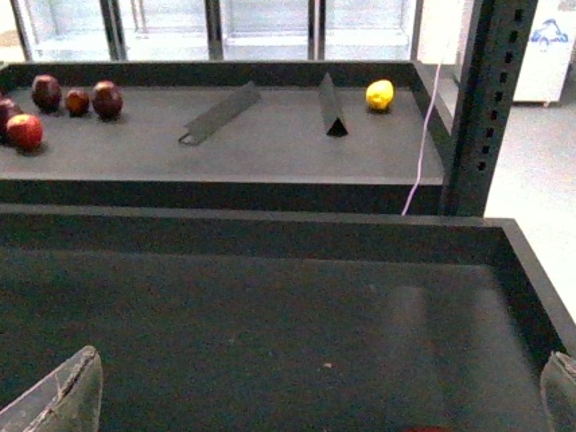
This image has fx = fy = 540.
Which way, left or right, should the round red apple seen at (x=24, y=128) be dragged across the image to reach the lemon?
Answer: Right.
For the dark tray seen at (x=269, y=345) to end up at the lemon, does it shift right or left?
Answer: Right.
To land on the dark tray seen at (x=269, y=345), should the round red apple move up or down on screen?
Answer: Down.
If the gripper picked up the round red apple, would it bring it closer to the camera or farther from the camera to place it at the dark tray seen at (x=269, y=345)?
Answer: Closer.
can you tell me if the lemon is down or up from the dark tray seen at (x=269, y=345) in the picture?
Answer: Up.
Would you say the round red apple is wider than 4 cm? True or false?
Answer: True.
